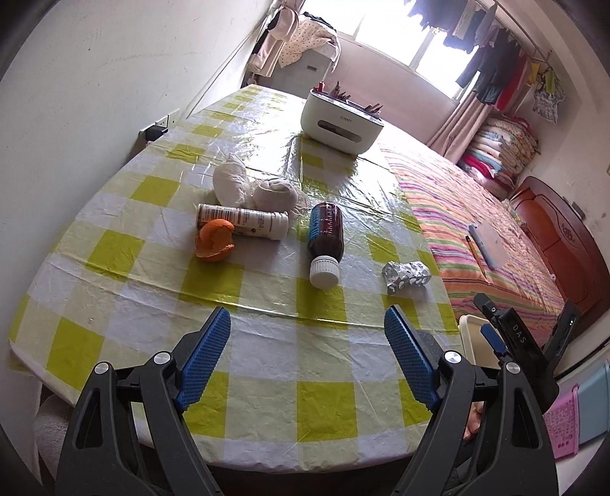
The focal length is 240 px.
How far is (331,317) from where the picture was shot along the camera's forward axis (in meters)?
0.236

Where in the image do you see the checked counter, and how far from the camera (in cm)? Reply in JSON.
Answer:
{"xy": [266, 355], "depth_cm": 18.6}

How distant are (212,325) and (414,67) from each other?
3.112 meters

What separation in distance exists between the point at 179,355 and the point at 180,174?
0.979 feet

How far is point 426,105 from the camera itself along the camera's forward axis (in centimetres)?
217.4

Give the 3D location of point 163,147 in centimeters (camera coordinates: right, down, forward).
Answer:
(-24.6, -17.7, 32.1)

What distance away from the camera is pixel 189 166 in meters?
0.312

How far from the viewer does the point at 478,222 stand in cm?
71.2

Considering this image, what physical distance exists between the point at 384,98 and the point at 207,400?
2.949 m

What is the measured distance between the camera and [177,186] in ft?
0.908

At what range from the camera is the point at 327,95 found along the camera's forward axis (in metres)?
0.523

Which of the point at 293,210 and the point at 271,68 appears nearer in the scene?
the point at 293,210

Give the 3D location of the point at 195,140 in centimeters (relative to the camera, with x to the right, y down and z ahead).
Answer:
(-20.6, -20.3, 36.7)

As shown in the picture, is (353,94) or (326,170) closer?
(326,170)

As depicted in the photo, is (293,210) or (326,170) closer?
(293,210)

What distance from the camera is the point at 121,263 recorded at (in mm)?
179

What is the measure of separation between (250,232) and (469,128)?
10.187 feet

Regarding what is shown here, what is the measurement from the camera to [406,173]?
696mm
